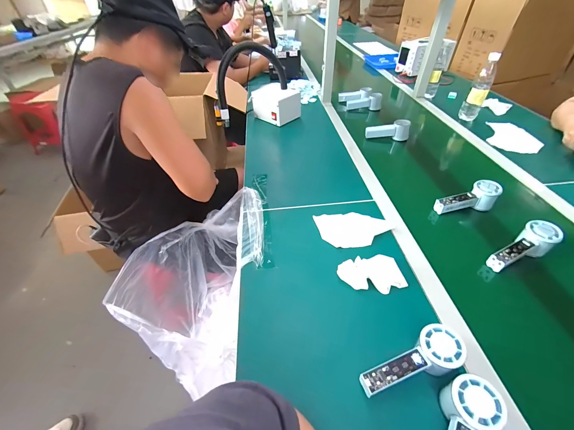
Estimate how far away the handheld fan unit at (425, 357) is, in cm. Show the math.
Opposite edges: (359, 381), (461, 338)
True size ~ 16.2 cm
Size in the image = sqrt((461 - 359)**2 + (381 - 338)**2) = 111 px
Focal length ~ 250 px
Depth = focal length * true size / size in the image = 250 * 16.2 / 111 = 36.5 cm
